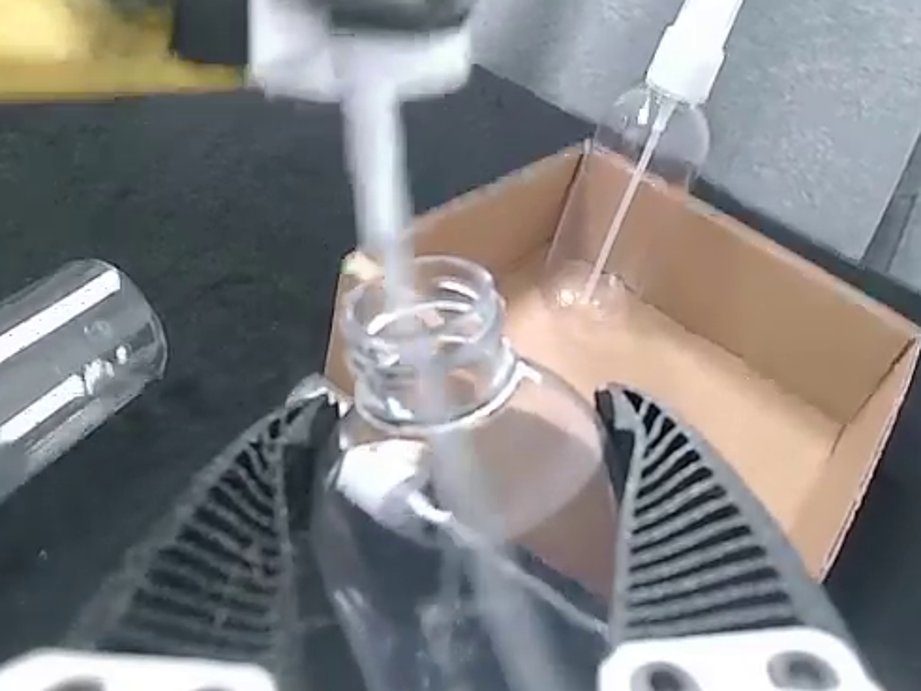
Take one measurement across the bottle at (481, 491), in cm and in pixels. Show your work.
Physical size: about 4.0 cm
Edges: (319, 491), (610, 491)
Apparent size = 610 - 319 = 291 px
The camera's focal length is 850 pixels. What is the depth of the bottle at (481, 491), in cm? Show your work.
Distance from the camera = focal length * physical size / apparent size = 850 * 4.0 / 291 = 11.7 cm
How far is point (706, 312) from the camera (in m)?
0.350
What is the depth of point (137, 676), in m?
0.078
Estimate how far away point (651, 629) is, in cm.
8.8
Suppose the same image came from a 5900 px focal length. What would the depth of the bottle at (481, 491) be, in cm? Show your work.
Distance from the camera = focal length * physical size / apparent size = 5900 * 4.0 / 291 = 81.1 cm
